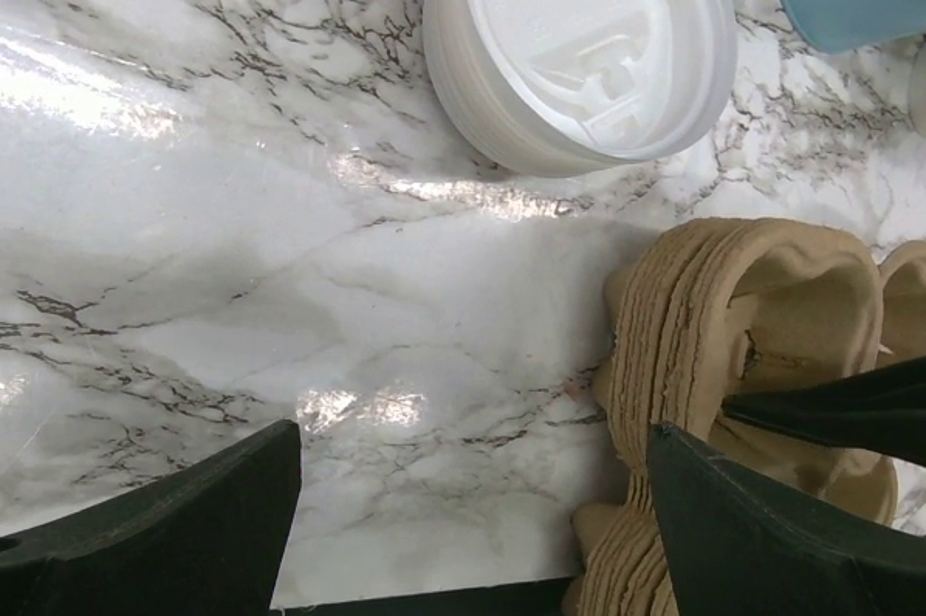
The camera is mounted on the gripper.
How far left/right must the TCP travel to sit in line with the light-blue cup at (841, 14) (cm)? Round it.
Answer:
16cm right.
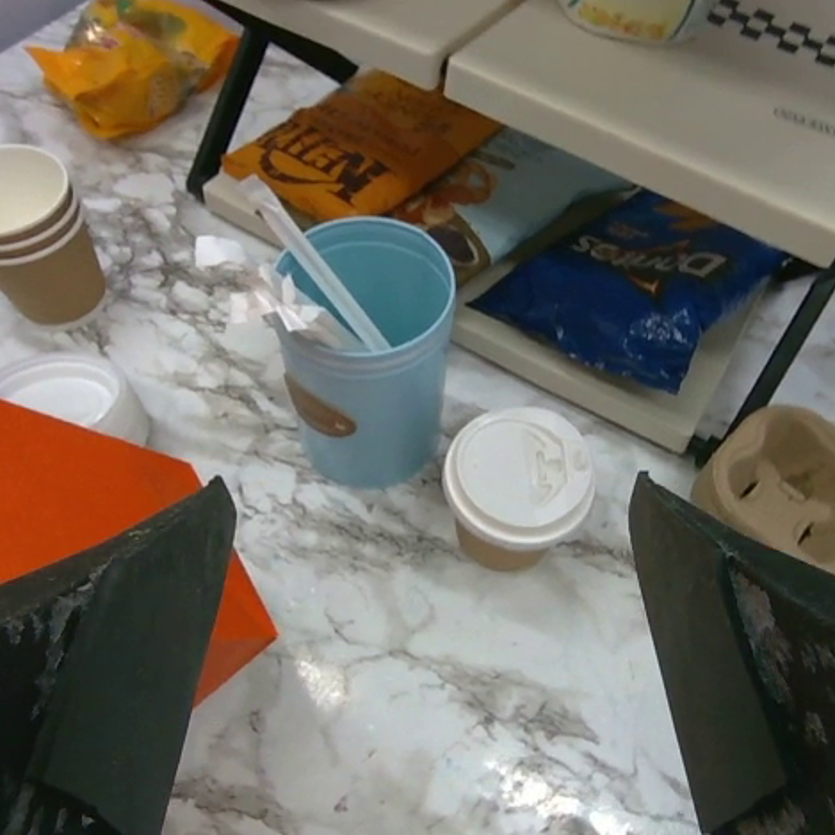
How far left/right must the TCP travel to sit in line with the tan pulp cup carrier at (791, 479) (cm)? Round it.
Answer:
24cm right.
